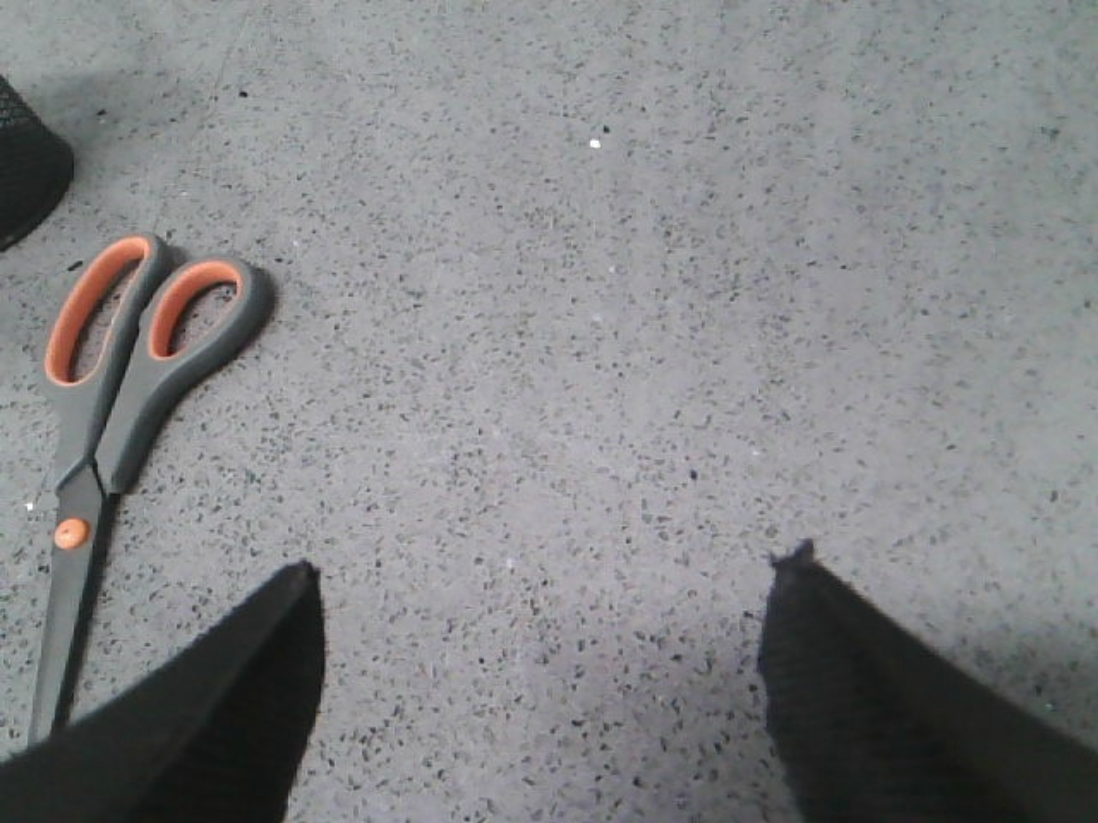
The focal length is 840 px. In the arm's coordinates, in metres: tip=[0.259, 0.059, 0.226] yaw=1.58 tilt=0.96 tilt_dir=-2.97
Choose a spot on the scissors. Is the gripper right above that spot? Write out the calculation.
Scissors: pixel (112, 410)
Going straight down, the gripper lands at: (664, 767)
Offset right in the picture ~ -0.173 m
Offset up in the picture ~ 0.120 m
Picture right, in the arm's axes = (cos(yaw), sin(yaw)) = (cos(1.58), sin(1.58)) = (-0.009, 1.000)
Picture up, in the arm's axes = (-sin(yaw), cos(yaw)) = (-1.000, -0.009)
Move = offset right * picture right + offset up * picture up = -0.173 * (-0.009, 1.000) + 0.120 * (-1.000, -0.009) = (-0.118, -0.174) m
Target = tip + move = (0.259, 0.059) + (-0.118, -0.174) = (0.141, -0.115) m
Distance to move = sqrt((-0.118)**2 + (-0.174)**2) = 0.210 m
Lined up (within 0.02 m)? 0.210 >= 0.02, so no
